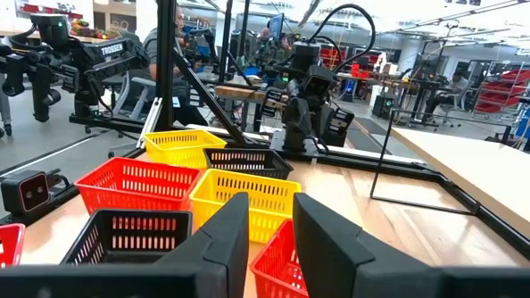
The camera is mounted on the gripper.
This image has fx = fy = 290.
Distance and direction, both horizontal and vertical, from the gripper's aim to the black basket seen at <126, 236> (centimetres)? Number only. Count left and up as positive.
15.4, -15.4
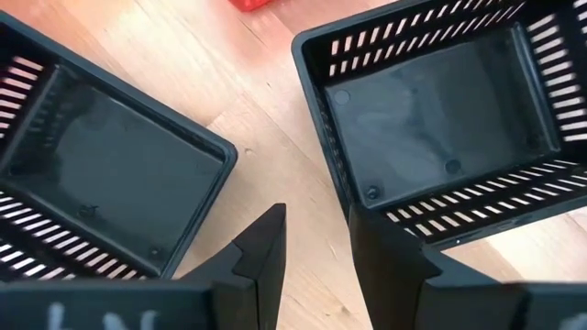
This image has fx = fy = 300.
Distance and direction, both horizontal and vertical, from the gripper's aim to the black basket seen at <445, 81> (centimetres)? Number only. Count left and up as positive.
-8.2, 4.0
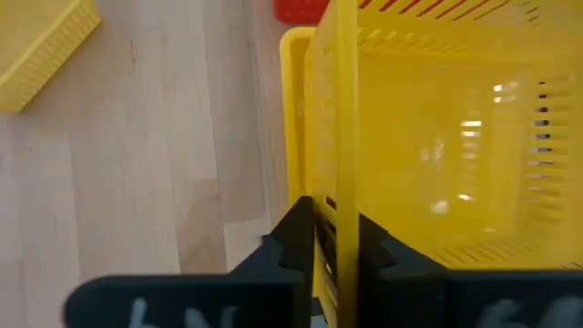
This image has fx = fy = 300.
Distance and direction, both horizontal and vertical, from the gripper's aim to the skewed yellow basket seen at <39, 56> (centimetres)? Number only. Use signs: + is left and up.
23.1, 5.4
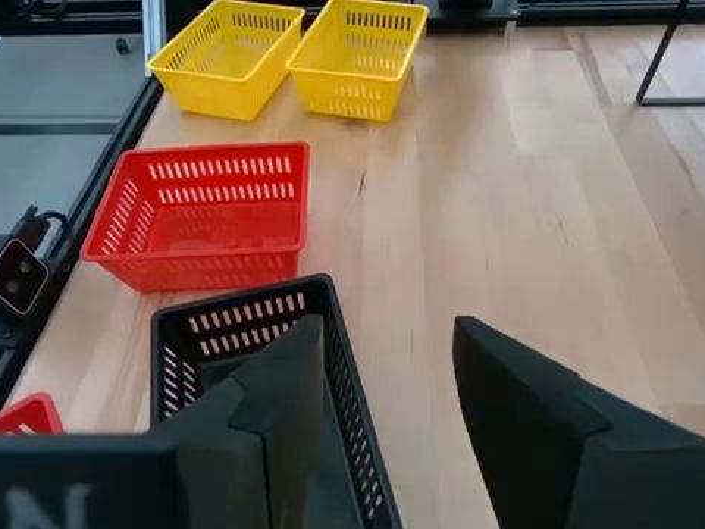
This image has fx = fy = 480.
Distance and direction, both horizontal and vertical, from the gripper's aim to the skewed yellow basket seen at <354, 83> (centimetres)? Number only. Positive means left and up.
0.1, 5.8
